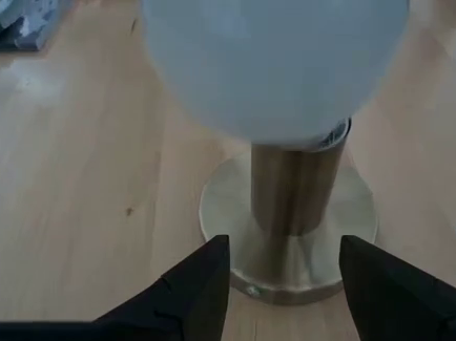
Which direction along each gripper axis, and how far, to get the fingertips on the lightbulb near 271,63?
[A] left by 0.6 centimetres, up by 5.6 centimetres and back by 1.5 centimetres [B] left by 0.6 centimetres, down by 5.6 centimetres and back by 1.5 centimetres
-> [A]
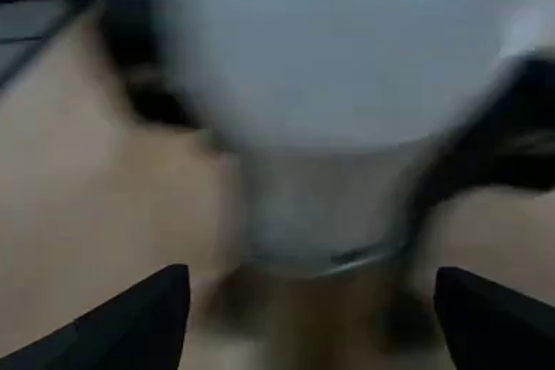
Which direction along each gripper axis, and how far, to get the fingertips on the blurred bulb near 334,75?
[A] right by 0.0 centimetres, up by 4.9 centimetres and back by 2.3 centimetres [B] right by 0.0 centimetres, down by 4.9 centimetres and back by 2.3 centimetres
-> [A]
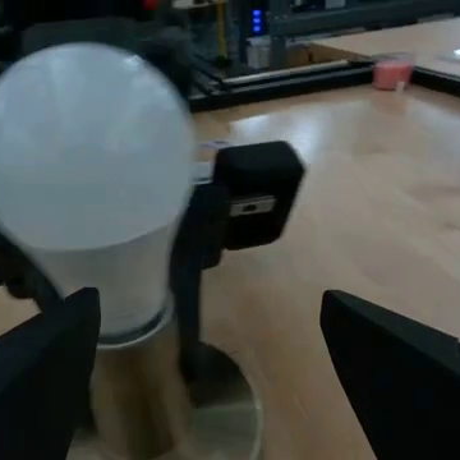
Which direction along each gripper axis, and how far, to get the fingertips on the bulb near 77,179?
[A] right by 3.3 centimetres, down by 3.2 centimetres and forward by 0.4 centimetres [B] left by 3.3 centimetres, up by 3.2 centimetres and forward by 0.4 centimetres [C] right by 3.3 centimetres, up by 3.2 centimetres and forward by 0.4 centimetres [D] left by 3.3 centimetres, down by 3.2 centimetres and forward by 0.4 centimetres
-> [B]
